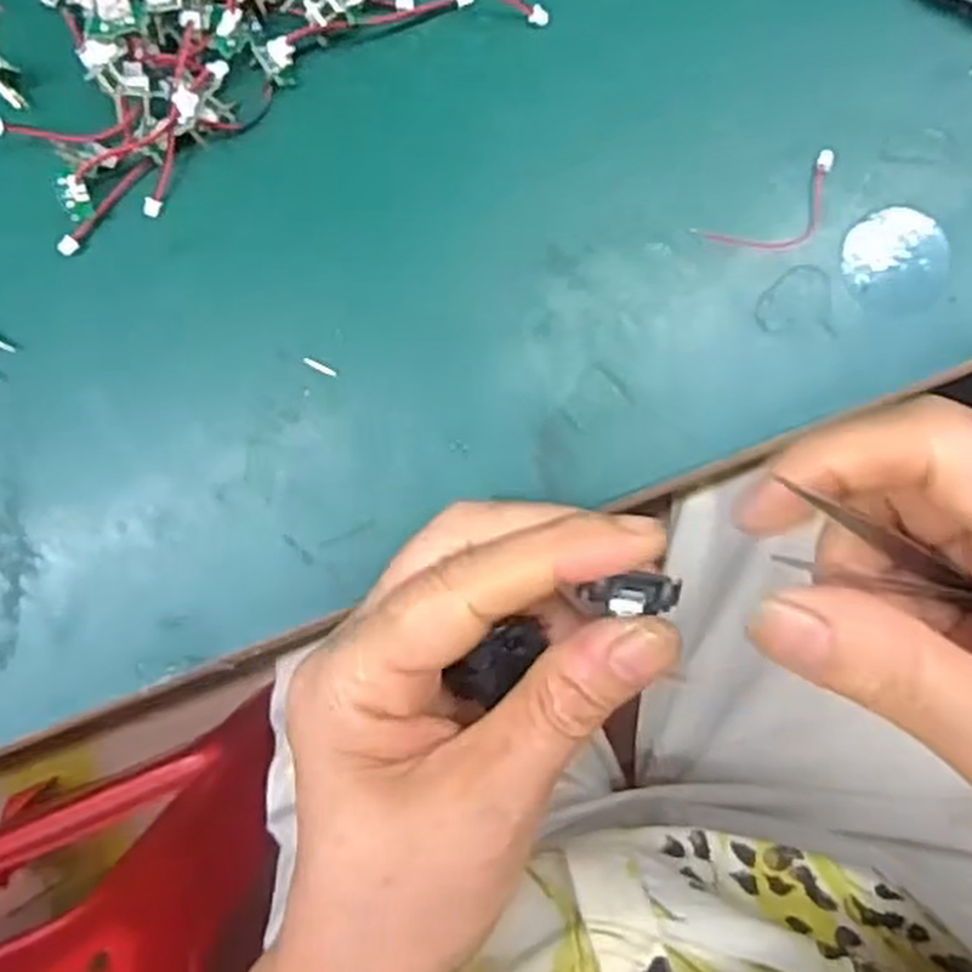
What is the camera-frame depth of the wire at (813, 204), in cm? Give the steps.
Edges: (697, 238), (834, 152)
Real size across the view ≈ 4.5 cm
Apparent size = √((834 - 697)² + (238 - 152)²) = 162 px
Focal length ≈ 960 px
Depth = focal length × real size / apparent size = 960 × 4.5 / 162 = 26.7 cm
